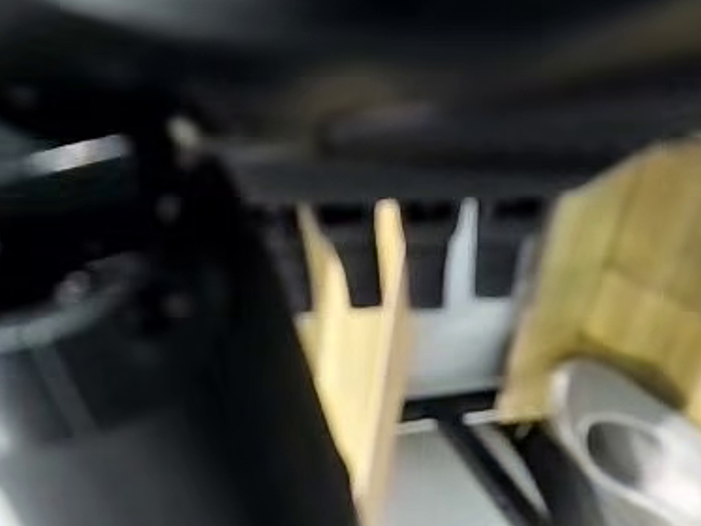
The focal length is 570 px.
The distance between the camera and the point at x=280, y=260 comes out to 12 centimetres.
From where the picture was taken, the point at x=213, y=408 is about 6 centimetres away.
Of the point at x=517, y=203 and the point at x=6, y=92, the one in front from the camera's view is the point at x=6, y=92.
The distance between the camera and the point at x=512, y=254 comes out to 13 centimetres.
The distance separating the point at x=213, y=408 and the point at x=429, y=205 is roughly 7 centimetres.
